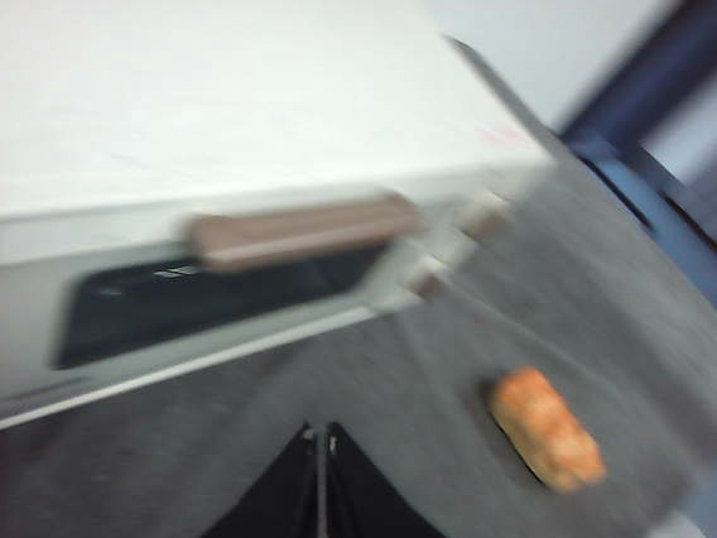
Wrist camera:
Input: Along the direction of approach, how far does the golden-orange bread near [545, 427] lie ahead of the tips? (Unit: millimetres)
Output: approximately 311 millimetres
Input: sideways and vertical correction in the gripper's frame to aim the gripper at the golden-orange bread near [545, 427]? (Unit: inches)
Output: 7.3 inches to the right / 7.7 inches down
